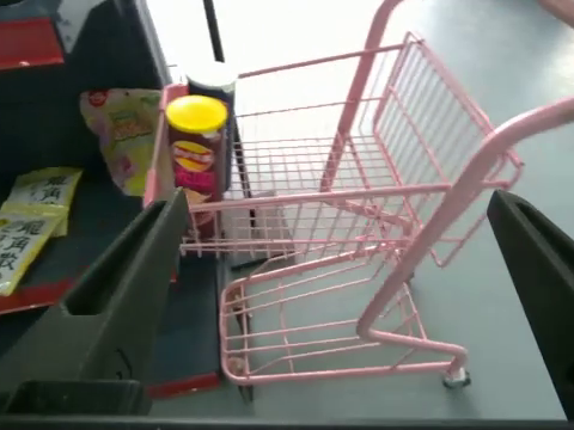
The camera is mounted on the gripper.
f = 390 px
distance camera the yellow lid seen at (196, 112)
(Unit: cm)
Roughly 45.8 centimeters.

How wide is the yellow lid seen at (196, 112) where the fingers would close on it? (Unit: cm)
Roughly 6.9 centimeters.

